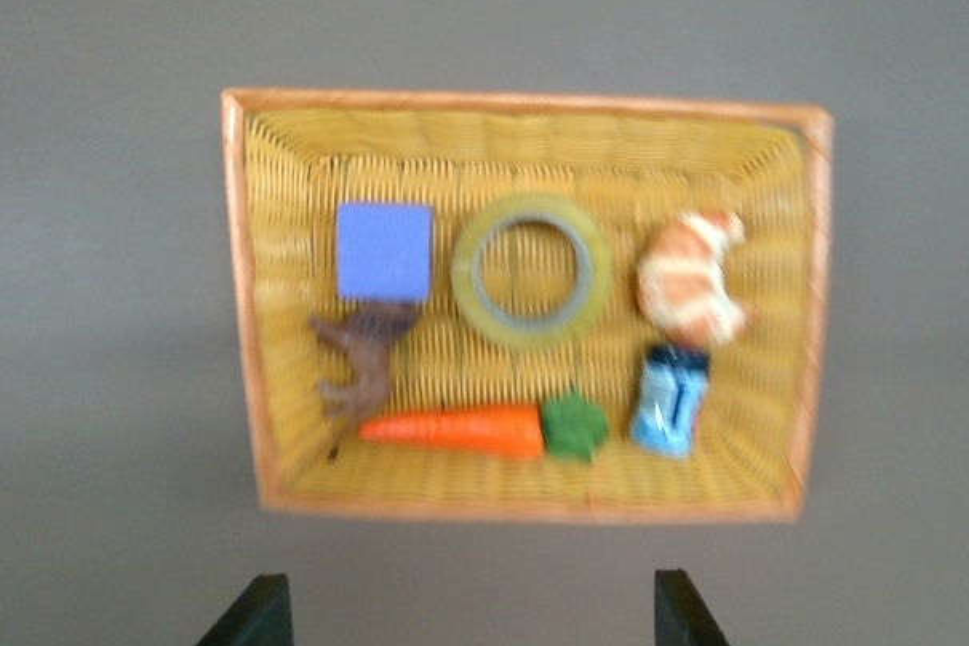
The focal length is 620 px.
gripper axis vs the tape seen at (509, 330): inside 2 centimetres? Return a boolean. false
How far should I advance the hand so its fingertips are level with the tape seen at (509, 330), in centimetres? The along-axis distance from the fingertips to the tape seen at (509, 330) works out to 31.1 centimetres.
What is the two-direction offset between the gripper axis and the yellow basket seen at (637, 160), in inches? To line the gripper up with the yellow basket seen at (637, 160) in its own frame, it should move 4.0 inches to the right and 6.6 inches up.
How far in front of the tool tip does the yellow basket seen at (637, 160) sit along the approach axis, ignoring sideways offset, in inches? Measured along the approach axis, the fingertips are short of the yellow basket seen at (637, 160) by 11.9 inches.
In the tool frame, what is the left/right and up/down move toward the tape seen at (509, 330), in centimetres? In the gripper frame, pointing the fingers straight at the tape seen at (509, 330) calls for a shift of 0.9 centimetres to the right and 4.3 centimetres up.
